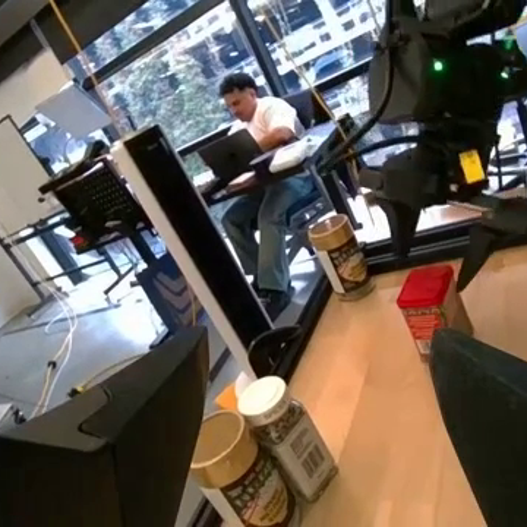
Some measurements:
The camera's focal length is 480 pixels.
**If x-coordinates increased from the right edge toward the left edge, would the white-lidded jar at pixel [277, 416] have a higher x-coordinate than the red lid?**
yes

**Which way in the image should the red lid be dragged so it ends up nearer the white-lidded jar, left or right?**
left

